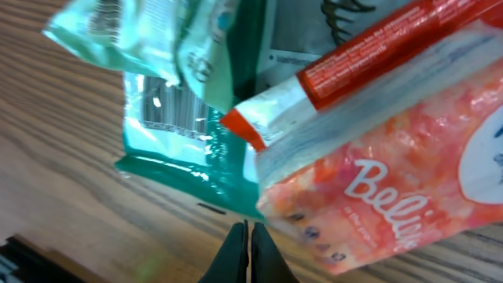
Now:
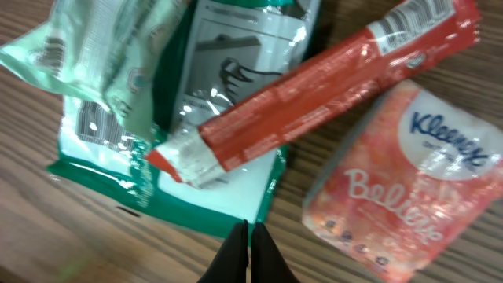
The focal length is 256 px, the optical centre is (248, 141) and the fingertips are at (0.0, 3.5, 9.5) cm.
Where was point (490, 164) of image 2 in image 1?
out of view
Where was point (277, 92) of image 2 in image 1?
[432, 7]
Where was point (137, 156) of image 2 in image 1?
[214, 141]
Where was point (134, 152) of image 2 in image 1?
[209, 138]
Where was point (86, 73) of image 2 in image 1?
[152, 26]
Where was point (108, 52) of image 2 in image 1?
out of view
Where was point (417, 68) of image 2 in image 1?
out of view
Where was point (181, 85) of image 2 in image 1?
[264, 38]
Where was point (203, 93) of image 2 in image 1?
[296, 44]
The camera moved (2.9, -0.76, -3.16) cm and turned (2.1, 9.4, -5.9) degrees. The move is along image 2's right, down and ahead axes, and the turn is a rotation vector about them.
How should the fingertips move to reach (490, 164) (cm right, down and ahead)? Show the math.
Match in image 1: out of view, so can't triangulate
Depth ≈ 8.9 cm
Right of the camera = (x - centre x) × depth / focal length = (490 - 248) × 8.9 / 256 = 8.4 cm
Down from the camera = (y - centre y) × depth / focal length = (164 - 141) × 8.9 / 256 = 0.8 cm
From the fingertips = (right, down, depth) - fingertips = (8.4, 0.8, 8.9) - (0.0, 3.5, 9.5) = (8.4, -2.7, -0.6) cm
If I closed now, would that point be between the fingertips? no
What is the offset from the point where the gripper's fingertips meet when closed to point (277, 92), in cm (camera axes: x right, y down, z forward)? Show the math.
Match in image 1: (432, 7)
Lens distortion: small
Corrected for the turn = (432, 7) rotated by (-2.1, -9.4, 5.9) degrees = (383, 46)
Parallax in x = 383 - 277 = 106 px
Pixels from centre = 383 - 248 = 135 px
Depth = (focal length × move right - pixels from centre × move ahead) / parallax = (256 × 2.9 - 135 × (-3.16)) / 106 = (742.4 - (-426.6)) / 106 = 1169 / 106 = 11.0 cm
Right of the camera = (x - centre x) × depth / focal length = (277 - 248) × 11.0 / 256 = 1.2 cm
Down from the camera = (y - centre y) × depth / focal length = (92 - 141) × 11.0 / 256 = -2.1 cm
From the fingertips = (right, down, depth) - fingertips = (1.2, -2.1, 11.0) - (0.0, 3.5, 9.5) = (1.2, -5.6, 1.5) cm
If I closed now, would that point be between the fingertips? no
